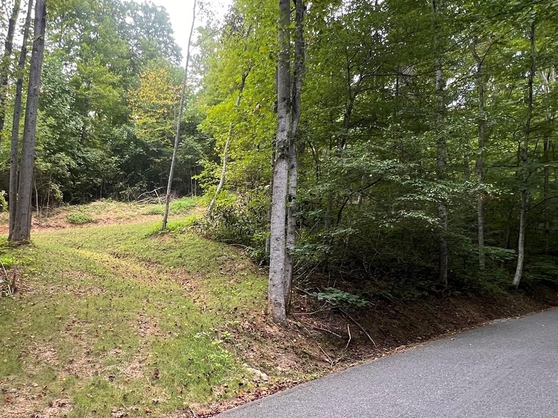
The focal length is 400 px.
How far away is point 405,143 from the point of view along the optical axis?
8594 millimetres

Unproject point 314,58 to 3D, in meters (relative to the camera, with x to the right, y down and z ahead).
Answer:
(0.51, -3.31, 9.79)

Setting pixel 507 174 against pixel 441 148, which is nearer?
pixel 441 148

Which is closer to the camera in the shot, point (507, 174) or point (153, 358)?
point (153, 358)

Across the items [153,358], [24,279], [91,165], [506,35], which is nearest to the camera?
[153,358]

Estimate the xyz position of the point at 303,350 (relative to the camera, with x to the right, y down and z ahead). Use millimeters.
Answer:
(274, 2459, 7209)

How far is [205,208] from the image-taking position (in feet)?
51.0

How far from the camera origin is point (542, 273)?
16.8 metres

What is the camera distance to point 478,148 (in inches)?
475

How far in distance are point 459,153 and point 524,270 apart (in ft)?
27.4

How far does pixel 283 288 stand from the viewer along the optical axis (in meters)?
7.89

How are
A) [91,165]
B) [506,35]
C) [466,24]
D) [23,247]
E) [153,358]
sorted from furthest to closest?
1. [91,165]
2. [506,35]
3. [466,24]
4. [23,247]
5. [153,358]

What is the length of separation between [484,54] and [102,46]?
15.3 m

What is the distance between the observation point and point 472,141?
10.3 metres

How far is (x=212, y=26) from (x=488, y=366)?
15421 mm

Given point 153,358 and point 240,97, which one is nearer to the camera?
point 153,358

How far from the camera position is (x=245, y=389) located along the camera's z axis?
534 centimetres

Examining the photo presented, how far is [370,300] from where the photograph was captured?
9.81 m

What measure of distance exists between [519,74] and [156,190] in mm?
16300

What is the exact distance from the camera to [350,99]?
9.62 meters

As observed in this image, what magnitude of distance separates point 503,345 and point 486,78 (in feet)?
26.6

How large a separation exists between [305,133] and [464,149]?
3.32m

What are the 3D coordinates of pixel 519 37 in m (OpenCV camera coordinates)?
(6.60, -5.06, 15.13)
